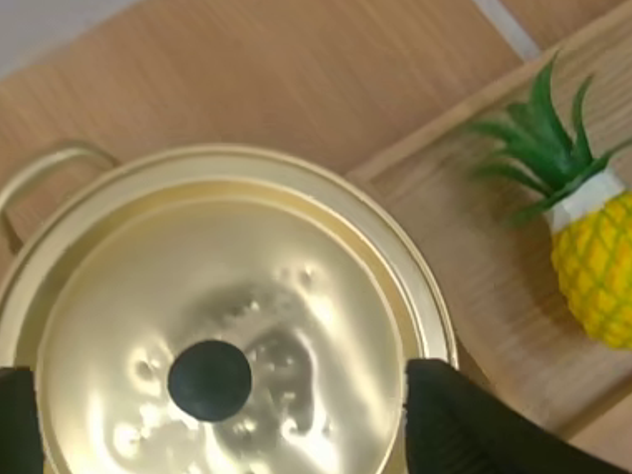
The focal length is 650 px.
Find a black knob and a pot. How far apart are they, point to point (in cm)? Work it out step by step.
Black knob: pixel (210, 376), depth ~ 22.2 cm
Pot: pixel (218, 313), depth ~ 23.8 cm
Difference across the image ~ 2.0 cm
Depth difference = 23.8 - 22.2 = 1.6 cm
Total distance = sqrt(difference across the image**2 + depth difference**2) = sqrt(2.0**2 + 1.6**2) = 2.6 cm
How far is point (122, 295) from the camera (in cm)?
24.2
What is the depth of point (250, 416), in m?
0.227
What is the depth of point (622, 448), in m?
0.302
